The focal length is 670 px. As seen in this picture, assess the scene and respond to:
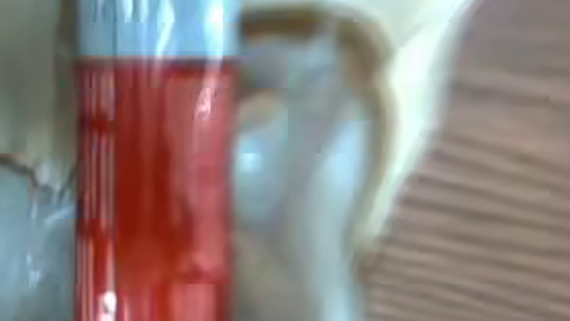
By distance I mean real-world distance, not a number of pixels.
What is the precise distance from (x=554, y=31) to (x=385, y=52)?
42 millimetres

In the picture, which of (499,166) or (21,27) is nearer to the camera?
(21,27)

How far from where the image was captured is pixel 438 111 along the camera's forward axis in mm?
167

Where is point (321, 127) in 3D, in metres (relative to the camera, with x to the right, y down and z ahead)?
(0.008, -0.008, 0.161)

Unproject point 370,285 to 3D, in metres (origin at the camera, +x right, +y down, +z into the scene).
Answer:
(0.020, 0.030, 0.171)

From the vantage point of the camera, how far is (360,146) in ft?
0.54

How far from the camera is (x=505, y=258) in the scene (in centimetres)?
17.8

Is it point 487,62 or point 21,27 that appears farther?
point 487,62

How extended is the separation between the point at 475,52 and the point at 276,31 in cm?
4.8

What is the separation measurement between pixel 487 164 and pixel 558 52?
0.03 meters

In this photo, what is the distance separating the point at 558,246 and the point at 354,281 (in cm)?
5.2

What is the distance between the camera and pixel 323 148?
162 mm

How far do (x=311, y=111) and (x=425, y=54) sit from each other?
0.03 meters

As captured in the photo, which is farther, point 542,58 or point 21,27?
point 542,58

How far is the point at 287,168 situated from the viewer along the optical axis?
0.528 ft

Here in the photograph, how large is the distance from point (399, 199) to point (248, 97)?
4.5 cm

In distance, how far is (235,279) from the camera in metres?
0.16

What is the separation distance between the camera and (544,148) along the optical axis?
0.17m

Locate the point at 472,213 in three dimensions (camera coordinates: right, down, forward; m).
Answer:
(0.045, 0.013, 0.174)

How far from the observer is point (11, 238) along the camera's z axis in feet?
0.46

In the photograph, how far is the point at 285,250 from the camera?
16.3 centimetres
